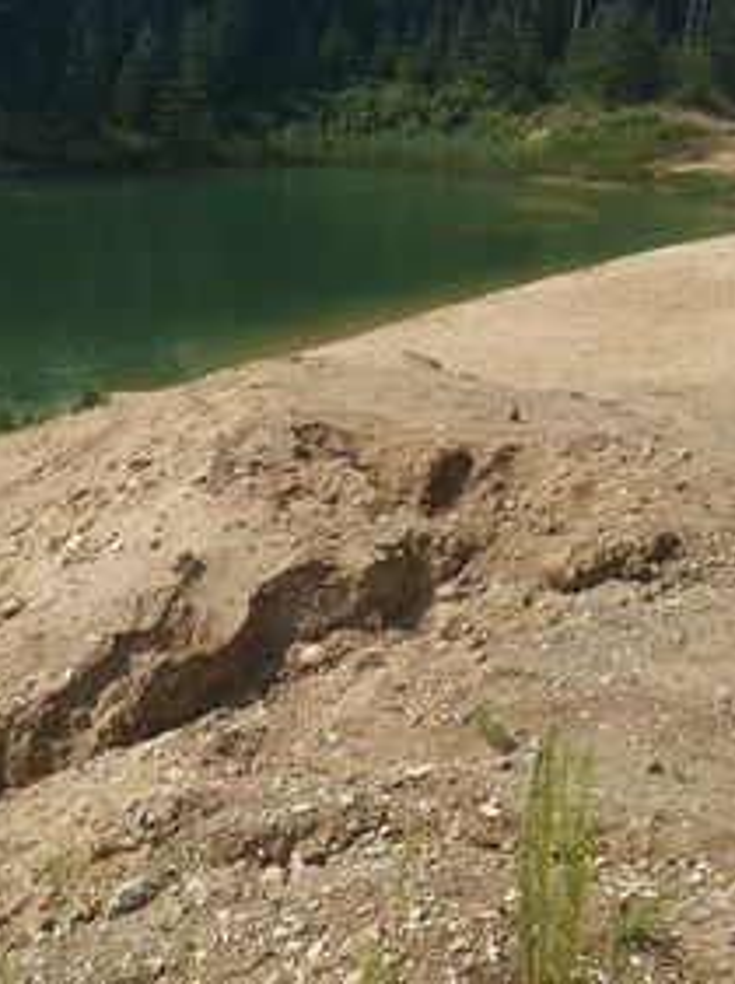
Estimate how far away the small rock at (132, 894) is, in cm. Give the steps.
Endpoints: (104, 911), (159, 882)
Real span ≈ 31.2 cm
Span in the image = √((159 - 104)² + (911 - 882)²) = 62 px
Focal length ≈ 1600 px
Depth = focal length · real span / span in the image = 1600 · 31.2 / 62 = 805.2 cm
